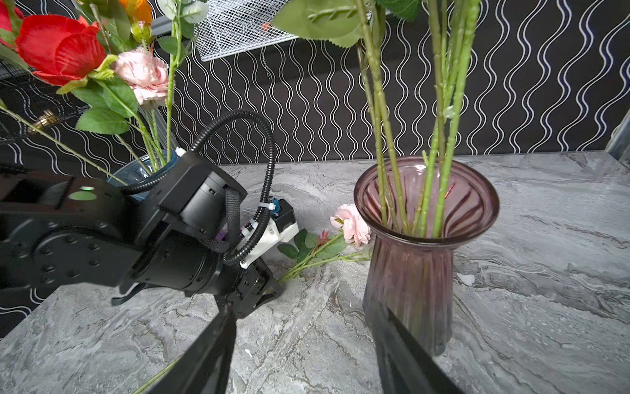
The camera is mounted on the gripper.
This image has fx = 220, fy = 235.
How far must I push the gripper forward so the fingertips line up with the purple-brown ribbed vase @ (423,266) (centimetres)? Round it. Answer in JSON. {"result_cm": 7}
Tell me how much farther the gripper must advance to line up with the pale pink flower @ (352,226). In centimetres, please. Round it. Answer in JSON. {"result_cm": 25}
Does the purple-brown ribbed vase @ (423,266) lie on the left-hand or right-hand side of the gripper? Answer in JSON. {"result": "right"}
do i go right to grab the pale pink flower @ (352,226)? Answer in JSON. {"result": true}
